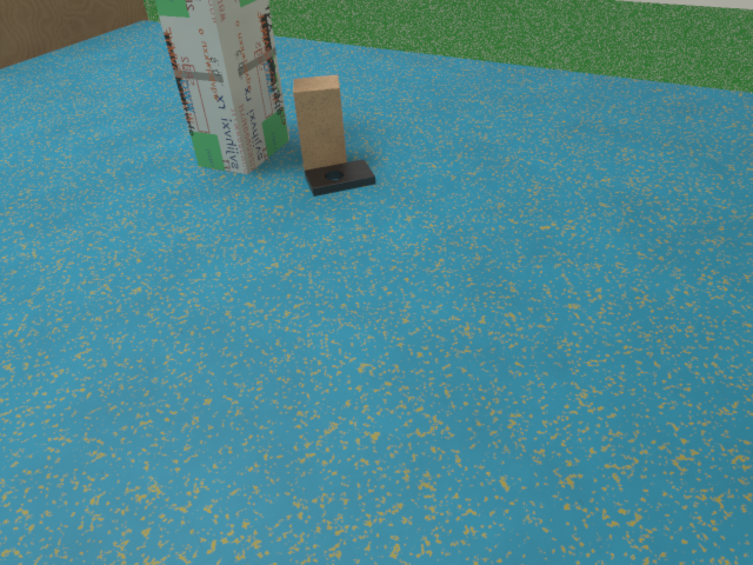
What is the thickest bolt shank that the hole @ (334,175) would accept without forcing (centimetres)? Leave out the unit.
1.9
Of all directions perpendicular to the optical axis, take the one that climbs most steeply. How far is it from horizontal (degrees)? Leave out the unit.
52
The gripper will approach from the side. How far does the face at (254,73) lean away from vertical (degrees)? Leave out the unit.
0
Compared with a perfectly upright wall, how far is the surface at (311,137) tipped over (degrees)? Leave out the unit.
0
